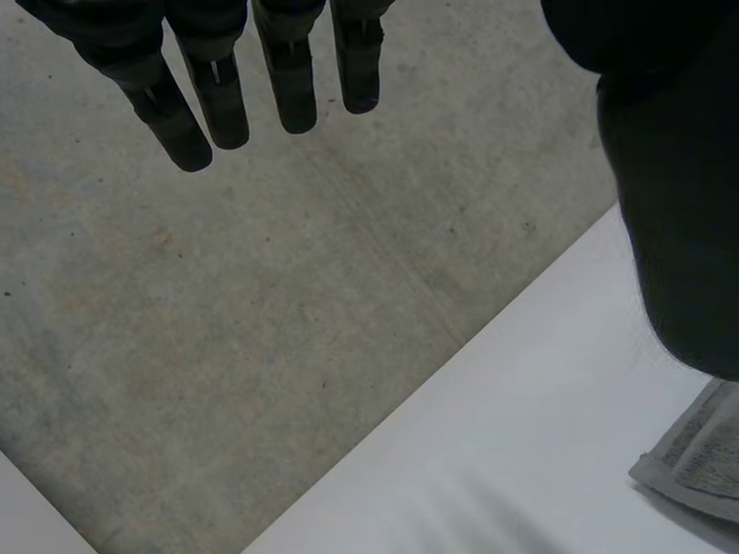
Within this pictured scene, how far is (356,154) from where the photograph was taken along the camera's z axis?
2.295 ft

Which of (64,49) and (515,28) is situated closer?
(64,49)

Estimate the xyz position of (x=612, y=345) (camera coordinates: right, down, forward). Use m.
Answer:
(0.241, 0.065, 0.450)

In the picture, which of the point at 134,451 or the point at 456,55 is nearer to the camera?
the point at 134,451

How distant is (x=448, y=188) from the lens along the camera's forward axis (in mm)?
728

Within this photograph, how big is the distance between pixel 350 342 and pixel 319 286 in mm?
95

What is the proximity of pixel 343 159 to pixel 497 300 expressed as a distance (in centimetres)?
33.1

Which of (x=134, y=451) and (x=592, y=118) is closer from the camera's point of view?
(x=134, y=451)

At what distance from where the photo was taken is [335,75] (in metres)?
0.70

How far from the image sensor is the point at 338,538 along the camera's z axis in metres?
0.49

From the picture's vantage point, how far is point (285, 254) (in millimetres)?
668

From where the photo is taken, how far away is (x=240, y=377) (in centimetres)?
64.5

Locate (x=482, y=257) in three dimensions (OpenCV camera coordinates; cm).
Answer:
(18.0, -3.7, 73.3)

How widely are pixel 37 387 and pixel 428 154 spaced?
647mm

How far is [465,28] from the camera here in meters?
0.75

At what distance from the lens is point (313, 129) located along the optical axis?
69.3 centimetres

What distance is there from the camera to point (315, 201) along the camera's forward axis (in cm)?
68.2

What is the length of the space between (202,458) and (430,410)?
32.3 centimetres

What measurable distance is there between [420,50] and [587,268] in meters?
0.43

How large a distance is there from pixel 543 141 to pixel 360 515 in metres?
0.64

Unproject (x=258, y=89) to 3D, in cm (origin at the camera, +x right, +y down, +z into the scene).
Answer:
(-16.9, -28.7, 67.7)
